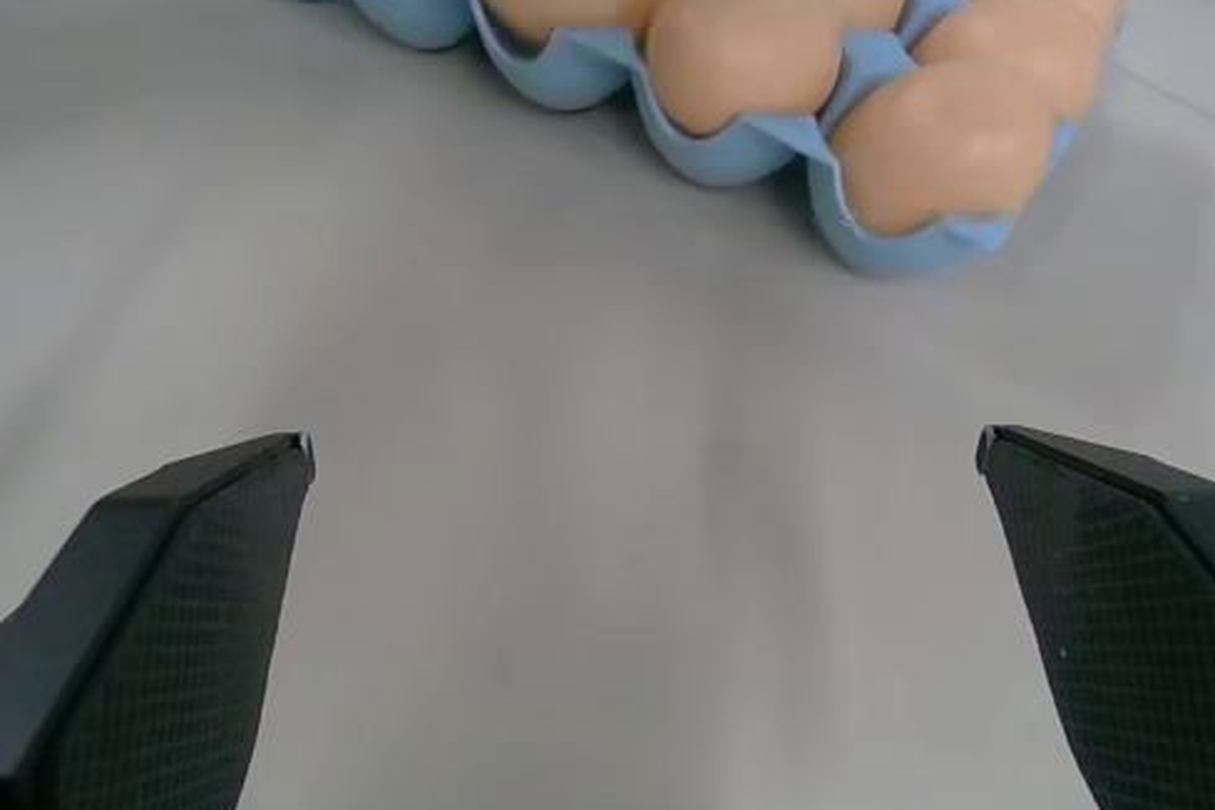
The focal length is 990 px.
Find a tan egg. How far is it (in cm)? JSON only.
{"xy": [746, 38], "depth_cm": 21.1}
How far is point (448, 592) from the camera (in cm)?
15.6
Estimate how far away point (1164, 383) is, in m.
0.217
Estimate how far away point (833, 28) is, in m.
0.222
